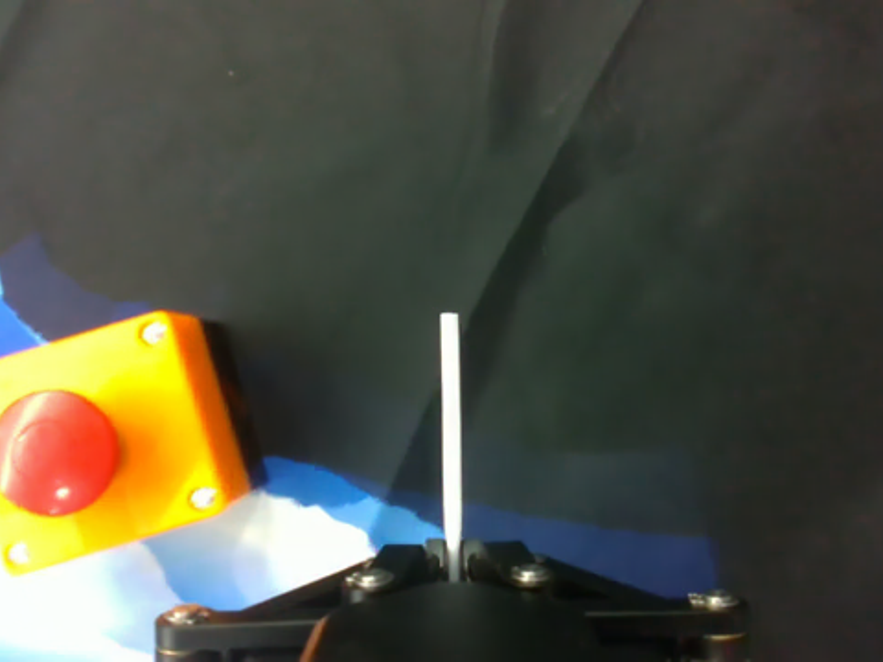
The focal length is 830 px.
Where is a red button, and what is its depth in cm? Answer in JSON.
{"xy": [54, 438], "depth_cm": 25.6}
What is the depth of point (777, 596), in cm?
33.5
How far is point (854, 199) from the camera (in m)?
0.343
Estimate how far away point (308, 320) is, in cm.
34.2
